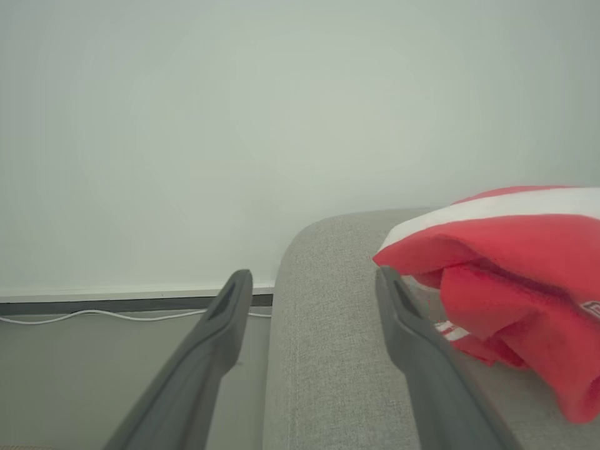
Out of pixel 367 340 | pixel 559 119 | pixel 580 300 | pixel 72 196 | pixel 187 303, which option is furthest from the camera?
pixel 187 303

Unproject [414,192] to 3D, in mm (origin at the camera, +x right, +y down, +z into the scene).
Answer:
(222, -63, 600)

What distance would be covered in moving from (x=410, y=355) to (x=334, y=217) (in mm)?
397

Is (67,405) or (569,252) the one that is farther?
(67,405)

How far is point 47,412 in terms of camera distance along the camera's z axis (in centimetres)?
56.0

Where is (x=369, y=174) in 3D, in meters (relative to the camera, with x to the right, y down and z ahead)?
(0.128, -0.094, 0.577)

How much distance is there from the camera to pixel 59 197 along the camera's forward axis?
1.965ft

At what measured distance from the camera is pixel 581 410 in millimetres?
140

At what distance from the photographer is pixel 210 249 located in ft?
2.227

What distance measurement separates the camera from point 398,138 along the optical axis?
0.539 m

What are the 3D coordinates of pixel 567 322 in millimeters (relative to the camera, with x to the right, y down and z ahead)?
(128, 46, 136)

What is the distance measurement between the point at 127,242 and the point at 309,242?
1.486ft

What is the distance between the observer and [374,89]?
1.617 feet

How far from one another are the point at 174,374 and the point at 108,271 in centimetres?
77.3

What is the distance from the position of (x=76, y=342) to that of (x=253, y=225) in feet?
1.660

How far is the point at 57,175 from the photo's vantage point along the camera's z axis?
57.1cm

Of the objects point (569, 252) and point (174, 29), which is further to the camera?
point (174, 29)

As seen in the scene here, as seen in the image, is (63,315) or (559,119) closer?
(559,119)

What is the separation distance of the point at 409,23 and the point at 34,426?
0.933 m

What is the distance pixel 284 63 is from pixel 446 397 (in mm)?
499

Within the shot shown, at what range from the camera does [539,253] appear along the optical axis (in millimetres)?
134

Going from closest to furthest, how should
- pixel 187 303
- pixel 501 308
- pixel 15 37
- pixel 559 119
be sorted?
1. pixel 501 308
2. pixel 15 37
3. pixel 559 119
4. pixel 187 303

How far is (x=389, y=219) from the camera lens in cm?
43.1
